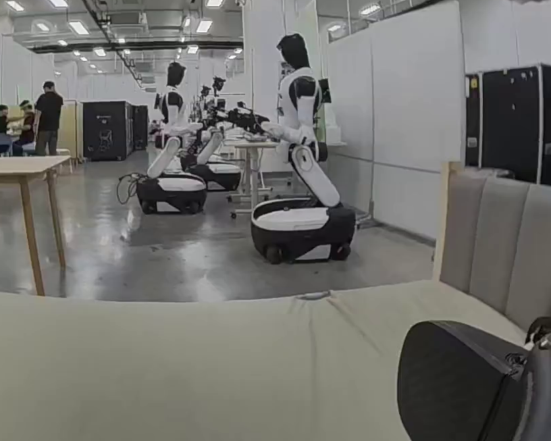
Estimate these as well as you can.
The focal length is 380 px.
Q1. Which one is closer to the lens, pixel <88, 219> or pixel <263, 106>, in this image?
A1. Of pixel <88, 219> and pixel <263, 106>, the shallower in depth is pixel <88, 219>.

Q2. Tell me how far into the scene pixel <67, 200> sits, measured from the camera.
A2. The distance from the camera to pixel <67, 200> is 4.25 meters.

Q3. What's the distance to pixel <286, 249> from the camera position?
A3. Pixel <286, 249> appears at a camera distance of 2.55 meters.

